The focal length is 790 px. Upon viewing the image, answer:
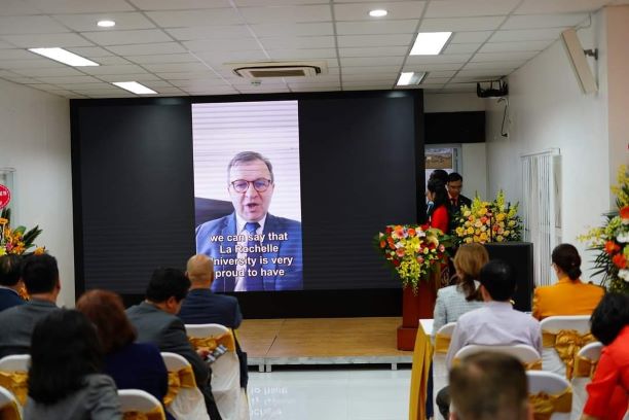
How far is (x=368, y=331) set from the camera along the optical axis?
29.1 ft

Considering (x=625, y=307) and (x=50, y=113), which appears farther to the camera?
(x=50, y=113)

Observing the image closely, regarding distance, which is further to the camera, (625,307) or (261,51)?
(261,51)

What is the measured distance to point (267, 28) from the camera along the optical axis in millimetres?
6363

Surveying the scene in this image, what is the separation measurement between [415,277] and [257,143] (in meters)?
3.49

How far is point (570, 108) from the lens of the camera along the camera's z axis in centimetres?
688

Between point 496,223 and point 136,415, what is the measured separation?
636cm

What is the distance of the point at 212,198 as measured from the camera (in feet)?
33.4

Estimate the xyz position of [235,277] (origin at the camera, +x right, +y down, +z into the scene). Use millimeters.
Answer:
(-1012, 867, 10164)

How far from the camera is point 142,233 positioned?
10.3 metres

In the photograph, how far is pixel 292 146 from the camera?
398 inches

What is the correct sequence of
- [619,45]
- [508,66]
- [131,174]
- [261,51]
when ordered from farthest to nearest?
[131,174]
[508,66]
[261,51]
[619,45]

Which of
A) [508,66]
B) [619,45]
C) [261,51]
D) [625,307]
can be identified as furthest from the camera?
[508,66]

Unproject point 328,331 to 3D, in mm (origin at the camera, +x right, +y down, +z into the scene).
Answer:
(157, 1382, 8961)

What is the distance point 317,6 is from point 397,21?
83cm

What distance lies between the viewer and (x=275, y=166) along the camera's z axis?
33.1ft

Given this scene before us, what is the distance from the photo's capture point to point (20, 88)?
895 centimetres

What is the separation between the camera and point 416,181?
10055mm

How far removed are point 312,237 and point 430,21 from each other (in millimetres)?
4425

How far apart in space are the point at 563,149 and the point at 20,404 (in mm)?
5318

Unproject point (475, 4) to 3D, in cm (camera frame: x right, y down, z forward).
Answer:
(117, -149, 572)

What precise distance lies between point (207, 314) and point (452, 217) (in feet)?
16.3

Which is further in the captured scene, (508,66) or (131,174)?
(131,174)
